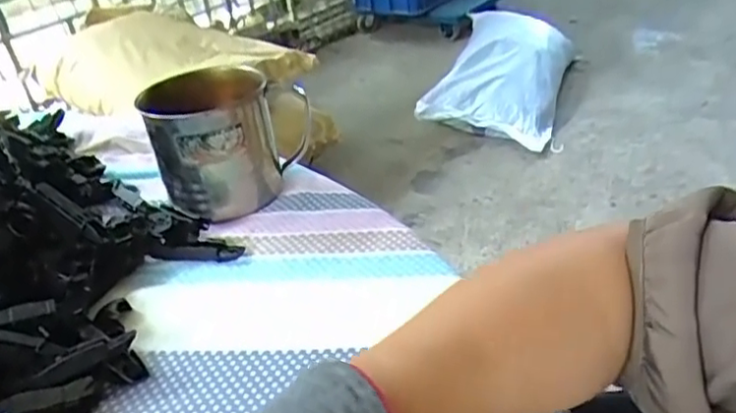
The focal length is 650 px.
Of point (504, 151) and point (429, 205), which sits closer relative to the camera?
point (429, 205)

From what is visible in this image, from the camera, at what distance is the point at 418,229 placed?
193.3cm

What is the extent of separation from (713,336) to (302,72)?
6.186 feet

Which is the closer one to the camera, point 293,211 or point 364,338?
point 364,338

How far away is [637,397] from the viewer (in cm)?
32.1

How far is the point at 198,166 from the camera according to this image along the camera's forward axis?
18.13 inches

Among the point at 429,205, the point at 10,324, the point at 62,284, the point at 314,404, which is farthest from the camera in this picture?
the point at 429,205

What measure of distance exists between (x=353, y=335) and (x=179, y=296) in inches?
4.58

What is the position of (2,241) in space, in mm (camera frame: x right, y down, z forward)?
(-223, 21, 396)

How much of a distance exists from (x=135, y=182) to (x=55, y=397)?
0.844 ft

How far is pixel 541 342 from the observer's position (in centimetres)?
29.7

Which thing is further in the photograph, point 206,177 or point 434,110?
point 434,110

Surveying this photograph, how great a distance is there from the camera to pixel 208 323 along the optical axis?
1.407 feet

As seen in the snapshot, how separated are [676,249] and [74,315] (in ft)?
1.042

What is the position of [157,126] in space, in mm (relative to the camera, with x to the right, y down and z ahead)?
(-146, -56, 452)

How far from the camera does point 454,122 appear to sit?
2394 millimetres

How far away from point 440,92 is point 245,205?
1803mm

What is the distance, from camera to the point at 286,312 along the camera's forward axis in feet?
1.389

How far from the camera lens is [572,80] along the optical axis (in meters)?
2.669

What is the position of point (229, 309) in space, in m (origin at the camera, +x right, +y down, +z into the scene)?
(-0.090, 0.067, 0.423)

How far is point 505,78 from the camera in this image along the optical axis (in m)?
2.412

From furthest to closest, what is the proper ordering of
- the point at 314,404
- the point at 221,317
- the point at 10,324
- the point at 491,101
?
the point at 491,101 > the point at 221,317 > the point at 10,324 > the point at 314,404

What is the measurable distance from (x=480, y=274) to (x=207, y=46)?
1.711 meters
